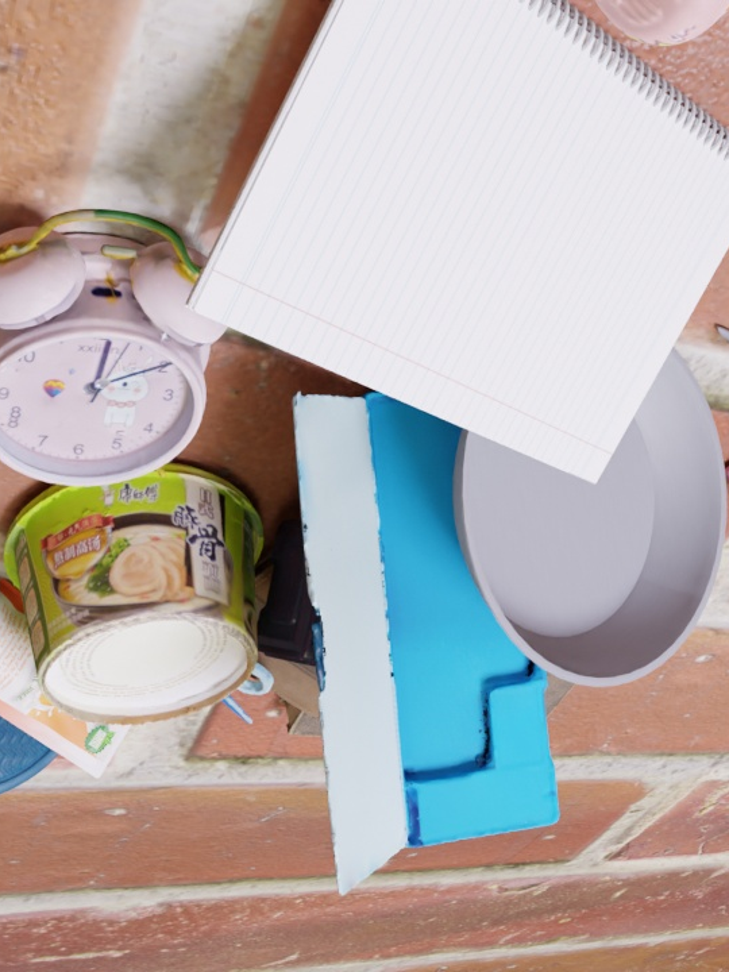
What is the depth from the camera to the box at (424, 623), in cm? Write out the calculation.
Edge pixels: (301, 395), (352, 889)
Actual span across the view ~ 26.1 cm
Span in pixels = sqrt((352 - 301)**2 + (889 - 395)**2) = 497 px
Focal length ~ 1240 px
Distance = focal length * actual span / span in pixels = 1240 * 26.1 / 497 = 65.1 cm
